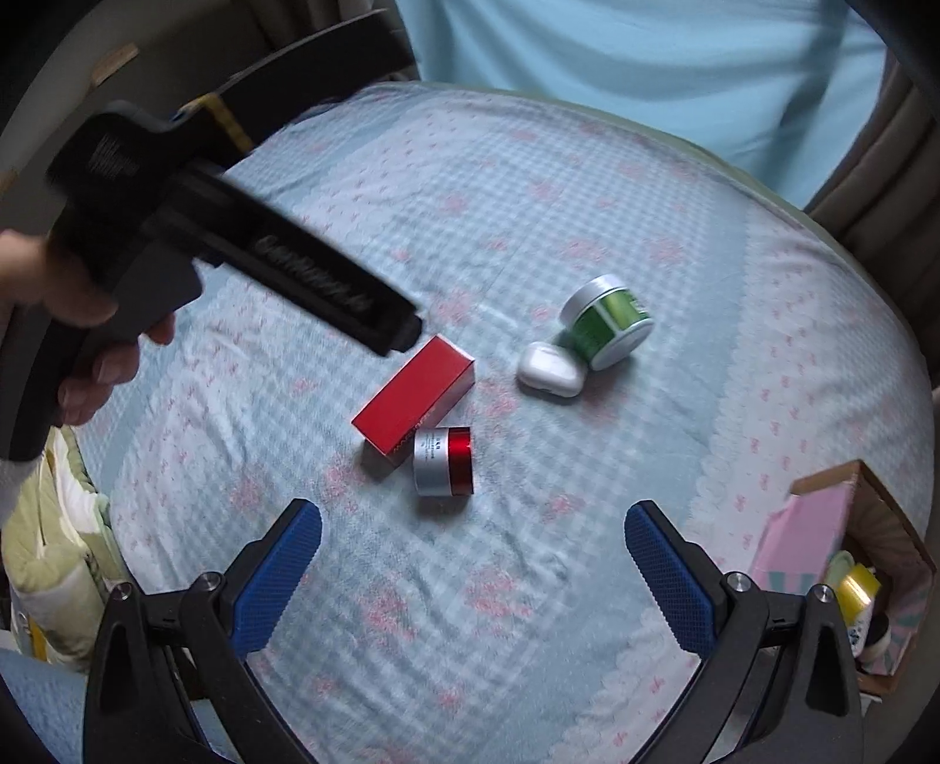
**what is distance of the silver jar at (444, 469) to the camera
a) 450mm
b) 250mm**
b) 250mm

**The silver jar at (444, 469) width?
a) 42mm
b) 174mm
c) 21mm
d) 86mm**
a) 42mm

